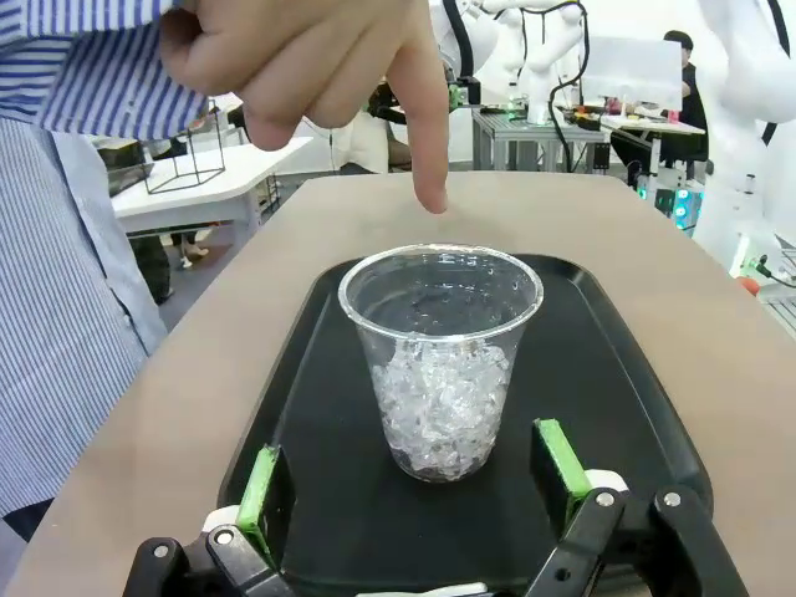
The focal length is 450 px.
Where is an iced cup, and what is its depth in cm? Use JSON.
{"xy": [440, 314], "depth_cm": 24.0}
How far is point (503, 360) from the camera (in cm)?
19.8
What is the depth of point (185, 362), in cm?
33.9
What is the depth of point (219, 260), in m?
2.678
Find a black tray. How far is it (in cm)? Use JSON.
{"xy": [371, 529], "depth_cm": 21.5}
